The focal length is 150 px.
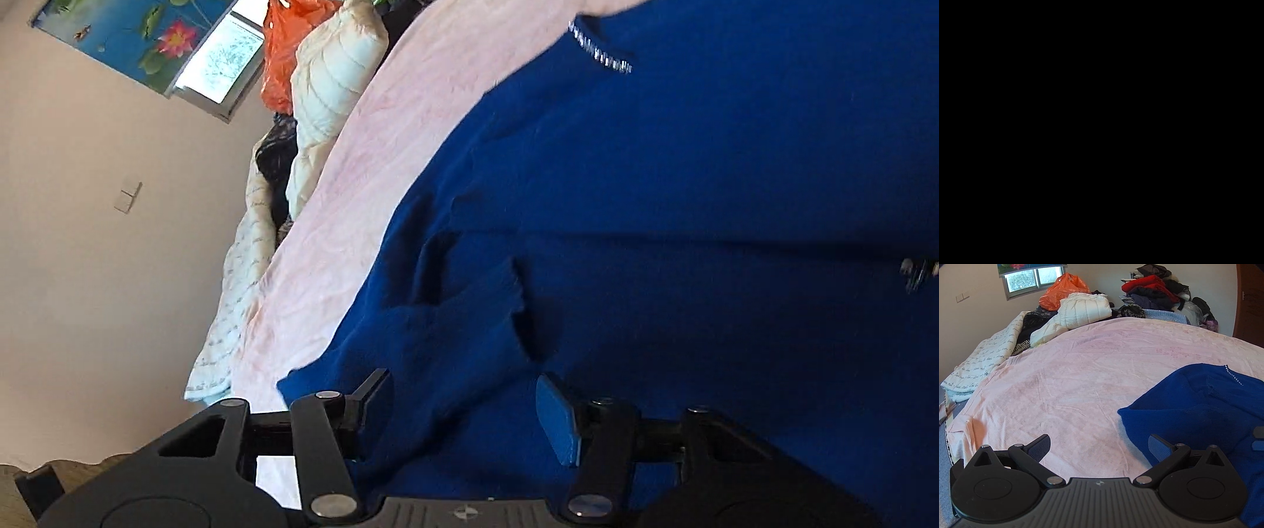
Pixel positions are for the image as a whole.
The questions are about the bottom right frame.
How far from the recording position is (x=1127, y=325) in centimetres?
62.6

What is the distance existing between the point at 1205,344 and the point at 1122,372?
38.7 cm

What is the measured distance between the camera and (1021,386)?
338 mm

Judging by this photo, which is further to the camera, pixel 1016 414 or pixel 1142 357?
pixel 1142 357

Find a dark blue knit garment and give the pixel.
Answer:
(1203, 406)

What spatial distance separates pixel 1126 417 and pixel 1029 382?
26.8 cm

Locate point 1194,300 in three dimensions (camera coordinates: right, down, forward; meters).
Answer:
(1.365, -1.422, 1.550)

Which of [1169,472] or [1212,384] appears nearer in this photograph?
[1169,472]

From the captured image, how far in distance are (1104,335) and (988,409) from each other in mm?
461

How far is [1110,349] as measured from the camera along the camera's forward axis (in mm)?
454

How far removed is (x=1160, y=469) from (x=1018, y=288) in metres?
2.36

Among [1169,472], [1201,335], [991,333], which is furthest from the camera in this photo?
[991,333]

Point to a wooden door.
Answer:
(1250,304)

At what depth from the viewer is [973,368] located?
55.1cm

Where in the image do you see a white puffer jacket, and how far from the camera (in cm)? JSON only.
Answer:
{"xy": [1081, 312], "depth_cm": 69.8}

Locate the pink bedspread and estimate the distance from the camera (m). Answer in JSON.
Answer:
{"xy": [1081, 369], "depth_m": 0.375}

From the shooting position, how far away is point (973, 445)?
0.21 metres

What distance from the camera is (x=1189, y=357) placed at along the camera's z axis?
378 millimetres

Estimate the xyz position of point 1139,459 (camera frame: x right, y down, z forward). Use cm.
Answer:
(5.4, 8.4, 19.3)

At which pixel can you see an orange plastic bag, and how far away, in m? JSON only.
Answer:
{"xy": [1065, 290], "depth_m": 0.832}

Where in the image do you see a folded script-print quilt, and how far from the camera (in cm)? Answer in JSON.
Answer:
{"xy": [984, 361], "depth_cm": 57.5}

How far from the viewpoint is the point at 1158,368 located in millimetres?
349

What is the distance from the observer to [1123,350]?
43.8cm
